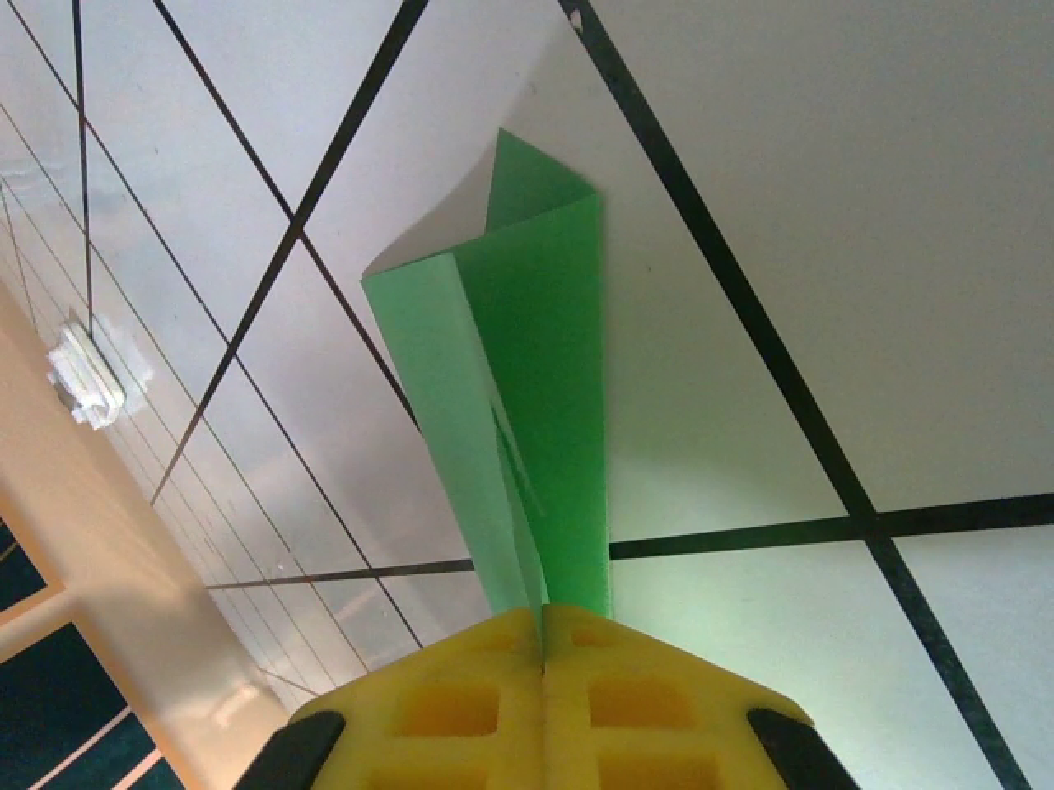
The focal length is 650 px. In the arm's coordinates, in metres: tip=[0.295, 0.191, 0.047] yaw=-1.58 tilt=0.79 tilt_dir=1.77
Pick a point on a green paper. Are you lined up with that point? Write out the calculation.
Green paper: at (488, 321)
Where the gripper would land if lowered vertically: (681, 511)
Offset right in the image ~ -0.028 m
Offset up in the image ~ 0.034 m
Image right, in the arm's axes = (cos(yaw), sin(yaw)) = (cos(-1.58), sin(-1.58)) = (-0.009, -1.000)
Image up, in the arm's axes = (-sin(yaw), cos(yaw)) = (1.000, -0.009)
Move = offset right * image right + offset up * image up = -0.028 * (-0.009, -1.000) + 0.034 * (1.000, -0.009) = (0.034, 0.028) m
Goal = tip + move = (0.295, 0.191) + (0.034, 0.028) = (0.329, 0.219) m
Length of the move = sqrt(0.034**2 + 0.028**2) = 0.044 m
Lined up (within 0.02 m)? 0.044 >= 0.02, so no
